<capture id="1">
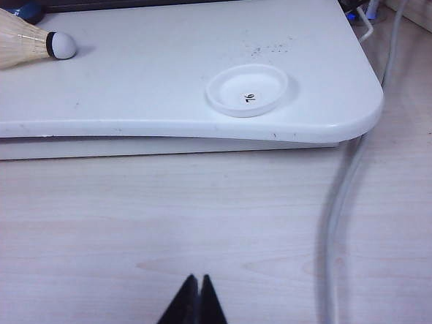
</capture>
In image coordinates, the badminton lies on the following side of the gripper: left.
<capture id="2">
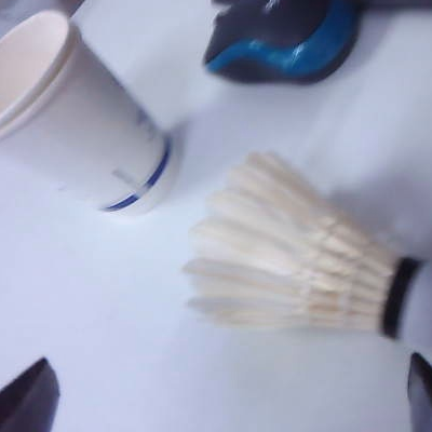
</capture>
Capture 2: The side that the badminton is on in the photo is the right.
